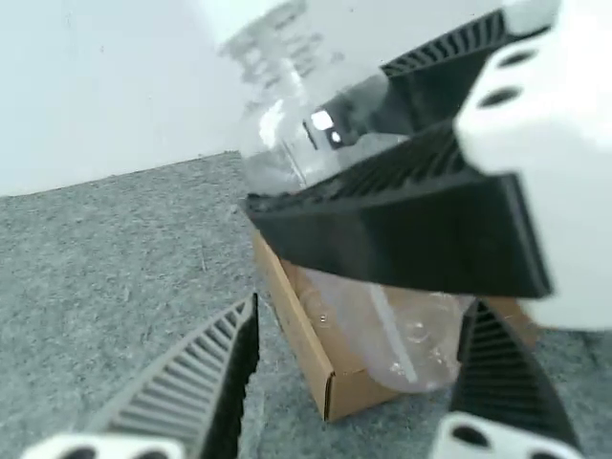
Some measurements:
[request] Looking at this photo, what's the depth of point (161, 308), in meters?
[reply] About 0.292 m from the camera.
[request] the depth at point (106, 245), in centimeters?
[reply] Approximately 34.0 cm.
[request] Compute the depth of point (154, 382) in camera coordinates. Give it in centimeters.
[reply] It's about 8.9 cm away.
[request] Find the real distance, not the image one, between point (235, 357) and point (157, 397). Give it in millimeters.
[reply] Just about 20 mm.
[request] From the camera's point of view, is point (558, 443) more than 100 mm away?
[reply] No
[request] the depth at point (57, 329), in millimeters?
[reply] Maybe 282 mm.
